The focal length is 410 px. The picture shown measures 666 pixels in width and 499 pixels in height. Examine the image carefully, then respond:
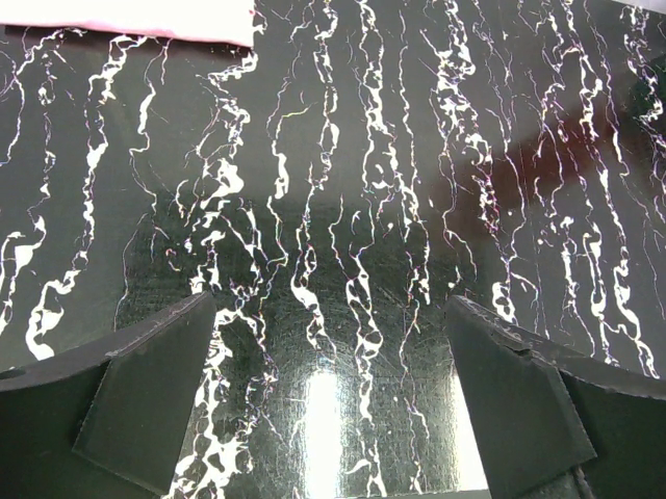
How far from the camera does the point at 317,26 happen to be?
495 millimetres

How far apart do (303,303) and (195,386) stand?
260mm

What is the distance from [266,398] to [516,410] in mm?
296

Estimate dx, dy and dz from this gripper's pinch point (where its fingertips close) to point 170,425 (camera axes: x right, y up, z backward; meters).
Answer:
(-0.043, -0.028, 0.038)

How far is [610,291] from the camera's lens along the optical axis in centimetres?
47.9

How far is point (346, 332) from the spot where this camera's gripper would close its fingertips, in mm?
246

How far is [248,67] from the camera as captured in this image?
17.80 inches

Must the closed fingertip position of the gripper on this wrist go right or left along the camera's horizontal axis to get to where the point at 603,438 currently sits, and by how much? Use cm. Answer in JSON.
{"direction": "right", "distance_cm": 4.4}

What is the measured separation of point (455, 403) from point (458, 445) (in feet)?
0.123

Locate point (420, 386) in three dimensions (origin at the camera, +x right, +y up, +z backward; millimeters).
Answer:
(83, -128, -390)

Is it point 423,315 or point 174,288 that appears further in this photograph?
point 423,315

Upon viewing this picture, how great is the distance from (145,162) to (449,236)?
323 millimetres

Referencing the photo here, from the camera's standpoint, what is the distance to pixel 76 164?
37.4 centimetres

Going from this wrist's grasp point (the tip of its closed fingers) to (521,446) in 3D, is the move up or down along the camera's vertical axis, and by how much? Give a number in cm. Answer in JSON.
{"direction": "down", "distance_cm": 2.4}

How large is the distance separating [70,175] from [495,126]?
48.1 centimetres

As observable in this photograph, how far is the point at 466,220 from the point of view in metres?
0.460

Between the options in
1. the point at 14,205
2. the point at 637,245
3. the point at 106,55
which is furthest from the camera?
the point at 637,245

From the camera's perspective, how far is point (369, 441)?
364 mm

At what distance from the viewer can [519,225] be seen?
477 millimetres

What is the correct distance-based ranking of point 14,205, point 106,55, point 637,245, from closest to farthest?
point 14,205, point 106,55, point 637,245

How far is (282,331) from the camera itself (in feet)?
1.230

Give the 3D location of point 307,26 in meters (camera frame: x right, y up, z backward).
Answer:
(-0.033, 0.277, -0.491)

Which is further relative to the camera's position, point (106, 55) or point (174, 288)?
point (106, 55)

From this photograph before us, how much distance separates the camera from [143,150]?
394 millimetres

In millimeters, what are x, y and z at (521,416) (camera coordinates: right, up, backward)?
(42, -36, -89)

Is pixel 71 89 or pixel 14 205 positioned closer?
pixel 14 205

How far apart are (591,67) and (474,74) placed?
21.2 centimetres
